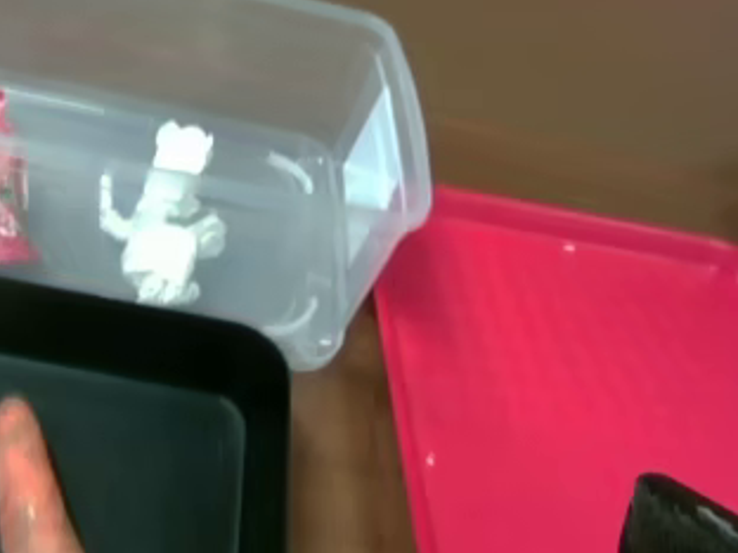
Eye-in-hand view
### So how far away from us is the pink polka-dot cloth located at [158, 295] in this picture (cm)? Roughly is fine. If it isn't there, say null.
null

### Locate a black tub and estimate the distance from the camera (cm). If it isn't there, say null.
[211, 372], 34 cm

